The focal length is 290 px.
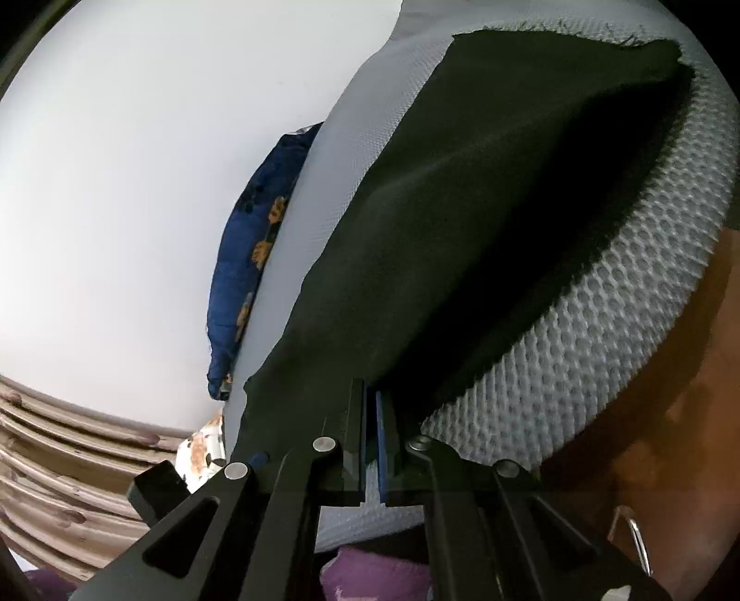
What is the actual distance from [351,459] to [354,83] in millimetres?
553

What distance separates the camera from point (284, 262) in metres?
0.45

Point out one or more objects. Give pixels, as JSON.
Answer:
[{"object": "pants", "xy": [485, 221]}]

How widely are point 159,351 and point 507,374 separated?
1.05 meters

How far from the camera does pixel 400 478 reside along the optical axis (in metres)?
0.07

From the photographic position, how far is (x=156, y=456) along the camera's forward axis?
0.95 metres

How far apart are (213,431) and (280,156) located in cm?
92.3

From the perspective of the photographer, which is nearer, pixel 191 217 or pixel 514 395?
pixel 514 395

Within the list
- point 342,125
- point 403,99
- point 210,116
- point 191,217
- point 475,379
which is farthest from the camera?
point 191,217

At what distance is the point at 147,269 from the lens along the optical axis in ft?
1.98

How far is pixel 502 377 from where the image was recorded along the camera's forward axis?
0.10 m

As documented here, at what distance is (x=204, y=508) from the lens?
54 mm

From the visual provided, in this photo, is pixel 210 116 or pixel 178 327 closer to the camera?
pixel 210 116

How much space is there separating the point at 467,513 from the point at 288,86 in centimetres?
67.1

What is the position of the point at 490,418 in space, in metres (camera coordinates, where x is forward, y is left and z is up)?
(0.103, -0.050, -0.043)

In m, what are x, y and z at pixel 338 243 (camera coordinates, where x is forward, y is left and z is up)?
(0.230, 0.024, 0.057)

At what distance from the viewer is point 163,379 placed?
34.69 inches

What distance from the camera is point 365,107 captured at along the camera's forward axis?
300 millimetres
